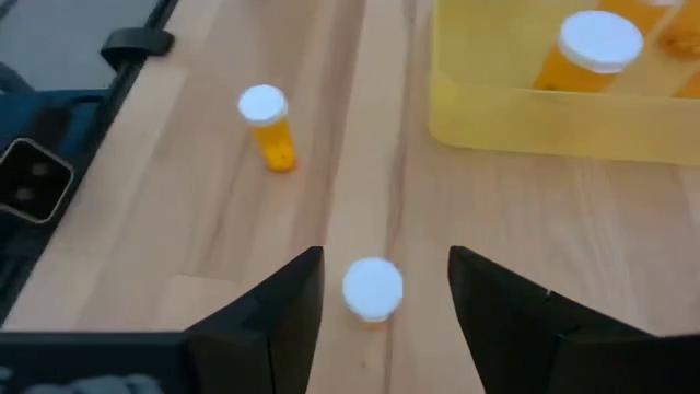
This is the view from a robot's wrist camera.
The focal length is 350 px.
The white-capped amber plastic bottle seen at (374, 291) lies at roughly 0.152 meters from the camera.
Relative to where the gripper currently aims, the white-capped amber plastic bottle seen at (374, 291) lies 0.001 meters left and 0.035 meters down.
